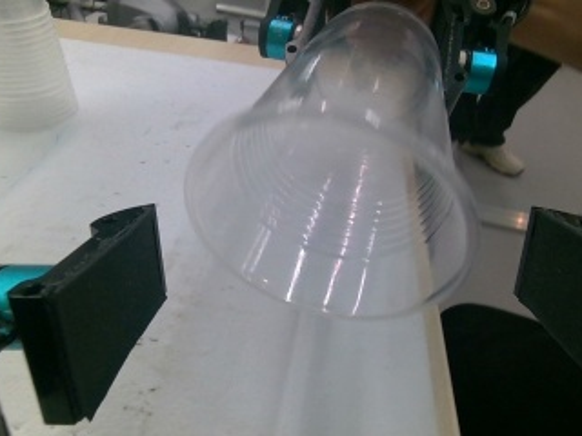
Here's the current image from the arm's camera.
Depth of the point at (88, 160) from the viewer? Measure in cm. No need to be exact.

around 34 cm

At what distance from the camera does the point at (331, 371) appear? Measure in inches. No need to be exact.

around 8 in

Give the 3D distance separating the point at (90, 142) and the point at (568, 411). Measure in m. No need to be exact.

around 0.49 m

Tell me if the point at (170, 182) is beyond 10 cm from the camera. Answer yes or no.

yes

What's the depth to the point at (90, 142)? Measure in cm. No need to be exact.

around 36 cm

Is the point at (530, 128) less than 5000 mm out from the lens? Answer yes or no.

yes

